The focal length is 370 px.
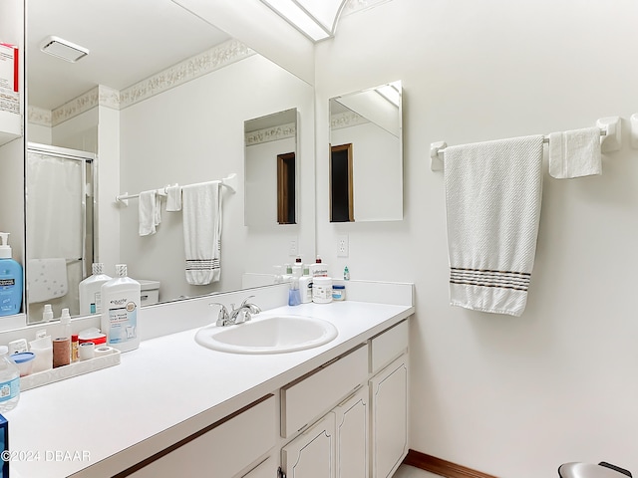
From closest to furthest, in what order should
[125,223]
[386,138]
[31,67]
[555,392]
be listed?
[31,67], [125,223], [555,392], [386,138]

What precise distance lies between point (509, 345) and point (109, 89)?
5.99 feet

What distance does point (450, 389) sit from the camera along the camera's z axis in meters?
1.71

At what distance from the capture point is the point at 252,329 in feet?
4.82

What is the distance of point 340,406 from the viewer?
123cm

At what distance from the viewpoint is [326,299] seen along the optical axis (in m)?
1.87

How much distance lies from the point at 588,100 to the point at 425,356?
127 centimetres

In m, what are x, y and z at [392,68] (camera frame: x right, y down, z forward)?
(0.37, -0.86, 1.85)

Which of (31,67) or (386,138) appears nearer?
(31,67)

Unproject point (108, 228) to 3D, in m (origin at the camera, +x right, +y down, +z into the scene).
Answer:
(-0.69, -0.03, 1.21)

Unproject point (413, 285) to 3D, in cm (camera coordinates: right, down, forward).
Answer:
(46, 22, 179)

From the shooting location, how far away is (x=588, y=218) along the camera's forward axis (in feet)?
4.65

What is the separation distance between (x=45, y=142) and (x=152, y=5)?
0.68 meters

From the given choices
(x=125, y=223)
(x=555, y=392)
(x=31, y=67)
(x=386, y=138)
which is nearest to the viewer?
(x=31, y=67)

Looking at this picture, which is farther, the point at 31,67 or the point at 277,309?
the point at 277,309

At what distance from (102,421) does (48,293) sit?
53cm

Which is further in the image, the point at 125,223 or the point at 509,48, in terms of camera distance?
the point at 509,48

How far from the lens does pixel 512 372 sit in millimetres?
1574

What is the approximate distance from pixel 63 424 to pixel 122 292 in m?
0.48

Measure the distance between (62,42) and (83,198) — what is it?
1.52 ft

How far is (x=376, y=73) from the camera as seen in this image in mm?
1902

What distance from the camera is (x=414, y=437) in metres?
1.81

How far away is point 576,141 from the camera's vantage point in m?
1.34
